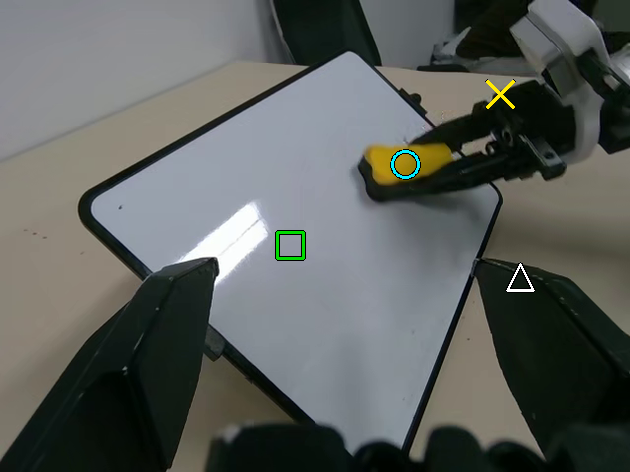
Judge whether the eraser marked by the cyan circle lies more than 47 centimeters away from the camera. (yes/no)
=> no
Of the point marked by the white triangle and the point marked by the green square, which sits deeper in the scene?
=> The point marked by the green square is the farther one.
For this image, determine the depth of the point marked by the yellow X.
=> Roughly 24.8 centimeters.
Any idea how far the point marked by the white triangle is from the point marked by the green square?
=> Straight line: 15.4 centimeters.
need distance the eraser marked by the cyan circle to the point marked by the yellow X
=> About 7.6 centimeters.
